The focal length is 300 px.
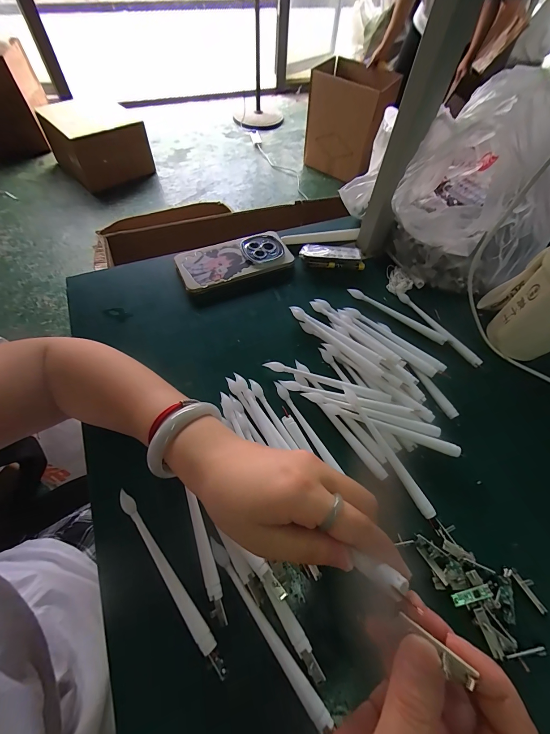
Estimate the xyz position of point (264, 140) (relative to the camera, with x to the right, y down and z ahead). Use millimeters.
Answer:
(-86, -1771, 2368)

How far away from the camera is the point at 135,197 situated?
183.5cm

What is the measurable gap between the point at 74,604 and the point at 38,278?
1638 mm

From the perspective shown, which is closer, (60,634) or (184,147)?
(60,634)

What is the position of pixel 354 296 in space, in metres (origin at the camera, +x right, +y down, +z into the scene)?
(0.112, -0.100, 0.430)

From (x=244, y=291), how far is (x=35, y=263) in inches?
64.41

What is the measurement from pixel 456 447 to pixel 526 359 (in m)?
0.185

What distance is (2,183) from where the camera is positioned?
183.6cm

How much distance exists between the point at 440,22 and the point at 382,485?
432 millimetres

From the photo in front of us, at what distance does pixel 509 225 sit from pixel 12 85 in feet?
8.870

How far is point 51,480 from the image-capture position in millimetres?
626

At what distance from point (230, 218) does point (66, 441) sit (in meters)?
0.662

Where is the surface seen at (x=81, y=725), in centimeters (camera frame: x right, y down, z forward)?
(-16.6, 30.7, 25.9)

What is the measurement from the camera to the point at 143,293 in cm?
41.2

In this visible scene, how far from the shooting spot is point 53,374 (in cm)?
25.7

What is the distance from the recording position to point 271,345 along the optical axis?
0.381 m

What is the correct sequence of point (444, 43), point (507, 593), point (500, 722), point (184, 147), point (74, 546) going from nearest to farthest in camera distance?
1. point (500, 722)
2. point (507, 593)
3. point (444, 43)
4. point (74, 546)
5. point (184, 147)

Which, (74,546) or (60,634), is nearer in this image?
(60,634)

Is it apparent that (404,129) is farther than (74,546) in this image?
No

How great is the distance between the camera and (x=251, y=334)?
1.276 feet

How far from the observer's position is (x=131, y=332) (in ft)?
1.277

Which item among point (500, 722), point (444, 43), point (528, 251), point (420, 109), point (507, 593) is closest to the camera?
point (500, 722)

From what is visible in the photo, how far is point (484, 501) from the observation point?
29.9cm
